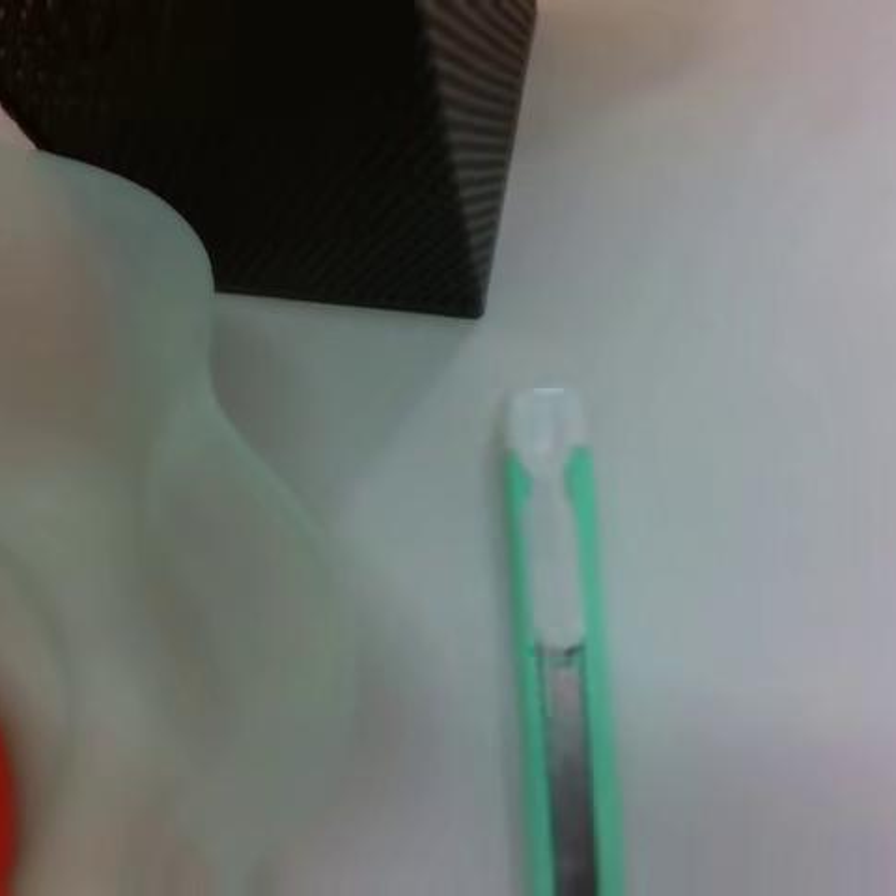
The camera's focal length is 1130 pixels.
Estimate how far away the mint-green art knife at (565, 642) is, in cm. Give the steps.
Actual size ≈ 1.5 cm
Endpoints: (516, 645), (604, 640)
Size in pixels = sqrt((604 - 516)^2 + (645 - 640)^2) = 88 px
Distance from the camera = focal length * actual size / size in pixels = 1130 * 1.5 / 88 = 19.3 cm
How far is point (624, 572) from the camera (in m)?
0.207
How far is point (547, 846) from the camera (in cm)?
19.4
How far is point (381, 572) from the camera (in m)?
0.216
